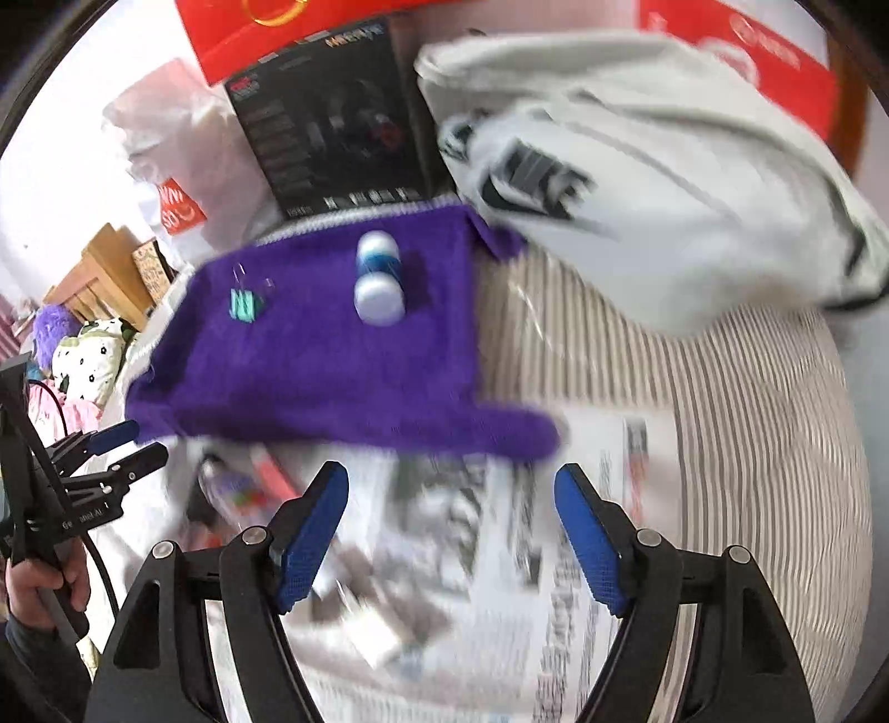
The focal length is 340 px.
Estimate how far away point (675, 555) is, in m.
0.061
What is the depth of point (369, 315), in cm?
25.3
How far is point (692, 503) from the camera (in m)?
0.159
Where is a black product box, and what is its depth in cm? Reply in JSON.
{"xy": [345, 122], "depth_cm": 27.3}
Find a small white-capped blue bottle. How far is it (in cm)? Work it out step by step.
Position in the image: (379, 277)
Edges: (357, 278), (399, 278)
Span in pixels = 399 - 357 = 42 px
Physical span ~ 3.2 cm
Distance from the camera = focal length * physical span / span in pixels = 340 * 3.2 / 42 = 25.9 cm
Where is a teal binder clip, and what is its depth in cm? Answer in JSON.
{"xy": [244, 305], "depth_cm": 29.2}
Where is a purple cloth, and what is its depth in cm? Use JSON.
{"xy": [322, 372], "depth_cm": 24.6}
